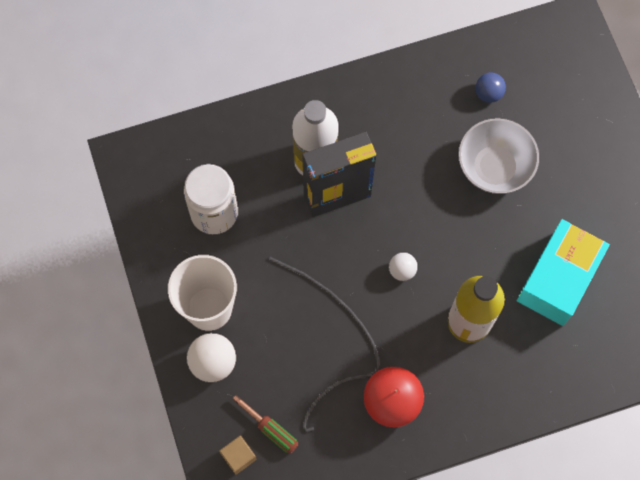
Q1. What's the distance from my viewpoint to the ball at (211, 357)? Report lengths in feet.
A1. 5.4 feet

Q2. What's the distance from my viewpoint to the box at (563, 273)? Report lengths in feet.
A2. 5.6 feet

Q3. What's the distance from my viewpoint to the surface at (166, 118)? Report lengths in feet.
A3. 6.0 feet

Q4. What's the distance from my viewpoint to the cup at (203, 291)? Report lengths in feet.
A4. 5.7 feet

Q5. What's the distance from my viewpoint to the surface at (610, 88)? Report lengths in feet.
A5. 6.1 feet

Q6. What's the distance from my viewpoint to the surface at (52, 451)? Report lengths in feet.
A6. 7.7 feet

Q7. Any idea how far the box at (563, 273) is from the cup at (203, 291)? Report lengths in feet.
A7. 1.7 feet

